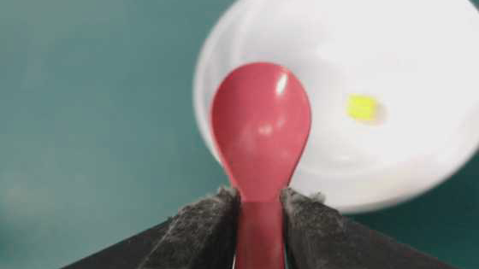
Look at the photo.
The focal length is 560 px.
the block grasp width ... 16mm
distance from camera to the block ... 328mm
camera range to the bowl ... 317mm
